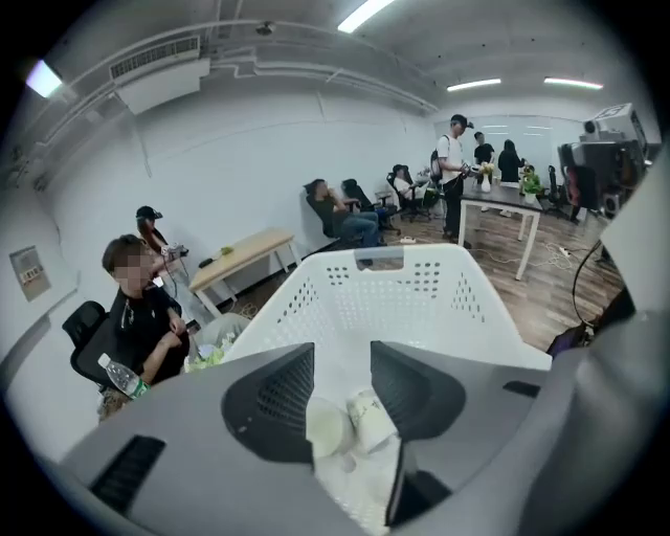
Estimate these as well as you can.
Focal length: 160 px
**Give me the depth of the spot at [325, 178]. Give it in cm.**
238.1 cm

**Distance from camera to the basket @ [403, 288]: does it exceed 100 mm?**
Yes

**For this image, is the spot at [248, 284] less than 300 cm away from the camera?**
Yes

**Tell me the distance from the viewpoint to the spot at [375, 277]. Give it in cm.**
27.0 cm

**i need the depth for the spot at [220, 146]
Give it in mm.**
1405 mm

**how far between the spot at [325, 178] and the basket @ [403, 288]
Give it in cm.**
260.7 cm

